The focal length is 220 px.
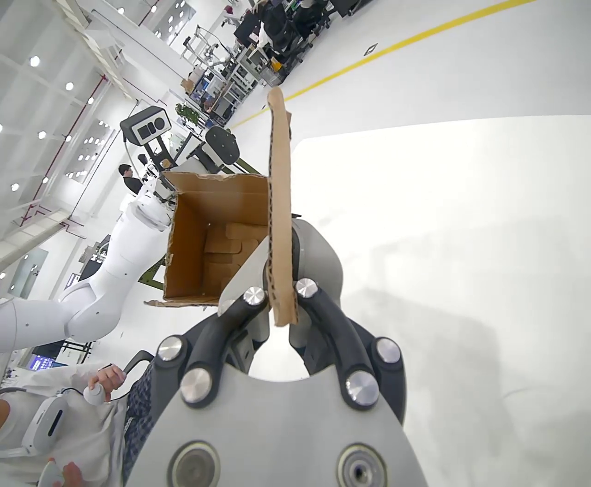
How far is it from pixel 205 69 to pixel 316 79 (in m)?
3.153

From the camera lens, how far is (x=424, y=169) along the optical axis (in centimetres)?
33.4

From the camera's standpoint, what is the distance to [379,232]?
34.4 centimetres

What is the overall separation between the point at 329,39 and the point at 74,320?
3.538 m

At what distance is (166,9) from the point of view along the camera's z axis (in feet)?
15.348

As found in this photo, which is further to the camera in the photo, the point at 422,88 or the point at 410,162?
the point at 422,88

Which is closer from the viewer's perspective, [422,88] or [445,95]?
[445,95]

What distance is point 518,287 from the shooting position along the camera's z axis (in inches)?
7.58

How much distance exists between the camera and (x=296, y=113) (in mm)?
2333

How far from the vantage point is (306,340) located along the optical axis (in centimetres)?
8.6

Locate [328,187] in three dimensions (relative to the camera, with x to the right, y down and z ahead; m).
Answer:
(0.087, -0.097, 0.494)

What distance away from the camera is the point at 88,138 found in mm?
5039

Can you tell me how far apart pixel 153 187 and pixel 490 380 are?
54.5cm

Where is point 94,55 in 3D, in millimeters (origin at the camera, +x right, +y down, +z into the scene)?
(-4249, -3856, 4405)

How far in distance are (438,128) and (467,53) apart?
4.291 ft

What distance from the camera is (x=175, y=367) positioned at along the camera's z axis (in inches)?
2.48

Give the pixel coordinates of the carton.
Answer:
(217,221)

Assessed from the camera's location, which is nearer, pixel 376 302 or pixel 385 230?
pixel 376 302
